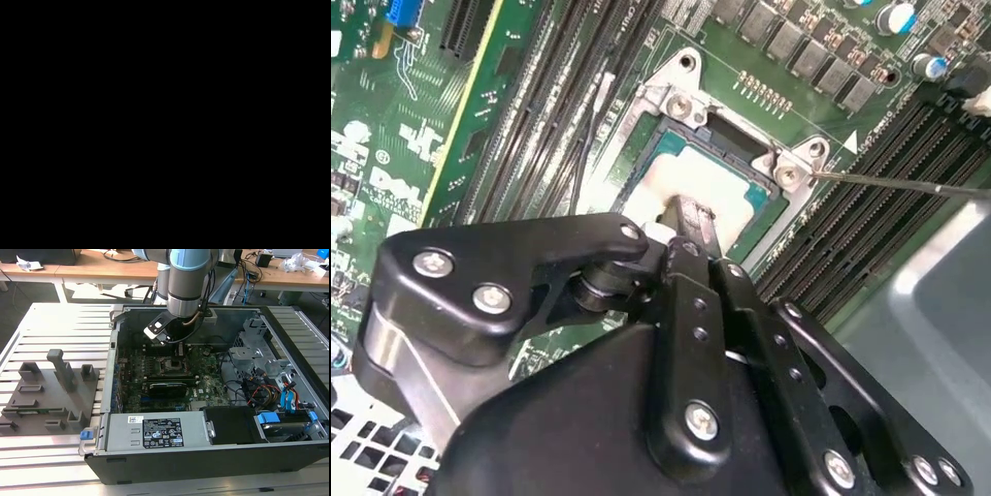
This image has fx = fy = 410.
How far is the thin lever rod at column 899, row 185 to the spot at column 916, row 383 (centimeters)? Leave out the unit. 7.4
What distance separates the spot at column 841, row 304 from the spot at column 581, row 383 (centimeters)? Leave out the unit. 14.7
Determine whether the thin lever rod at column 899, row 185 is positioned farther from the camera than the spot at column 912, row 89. Nope.
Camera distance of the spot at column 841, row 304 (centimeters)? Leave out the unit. 18.0
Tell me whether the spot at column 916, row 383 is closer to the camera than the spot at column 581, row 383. Nope.
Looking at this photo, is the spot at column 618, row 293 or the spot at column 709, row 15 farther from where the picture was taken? spot at column 709, row 15
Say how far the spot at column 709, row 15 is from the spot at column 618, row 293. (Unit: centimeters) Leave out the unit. 9.4
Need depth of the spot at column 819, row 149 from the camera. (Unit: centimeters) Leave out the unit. 15.0
